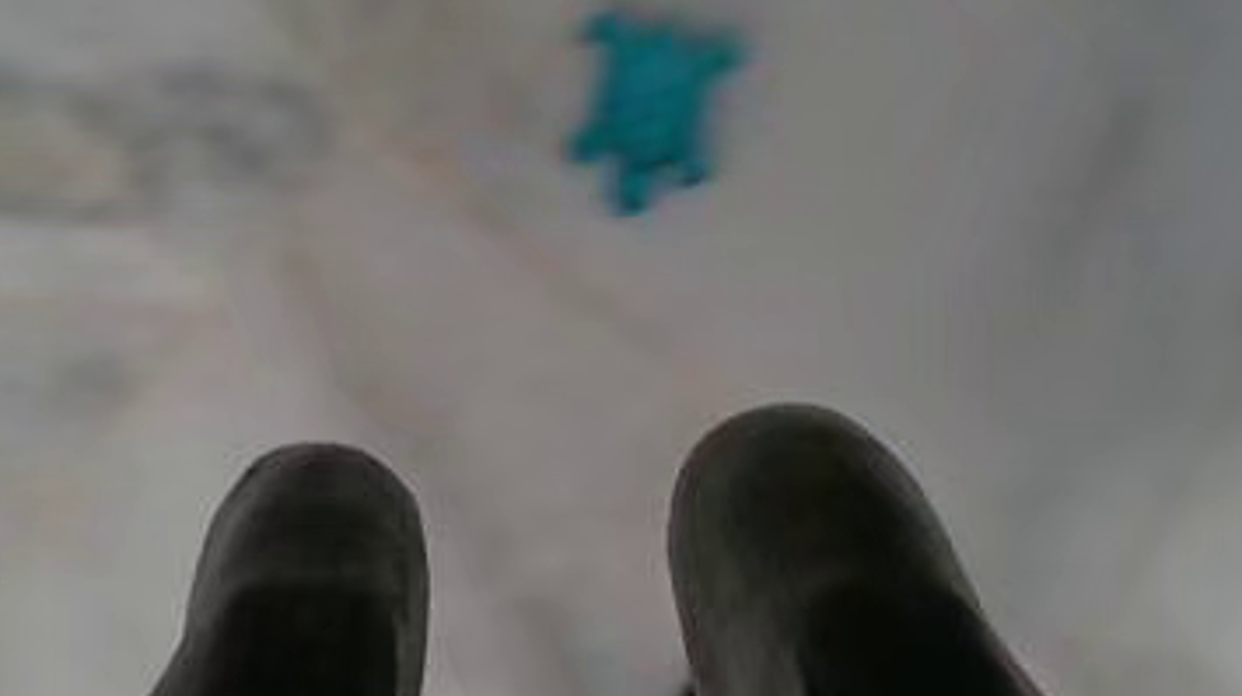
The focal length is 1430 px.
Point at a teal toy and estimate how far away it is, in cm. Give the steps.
Pixel: (645, 127)
Endpoints: (628, 210), (668, 22)
Apparent span = sqrt((668 - 628)^2 + (210 - 22)^2) = 192 px
Actual span ≈ 8.8 cm
Depth = focal length * actual span / apparent span = 1430 * 8.8 / 192 = 65.5 cm
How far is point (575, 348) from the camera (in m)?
0.670
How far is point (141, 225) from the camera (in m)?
0.708
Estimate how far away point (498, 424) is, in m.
0.675
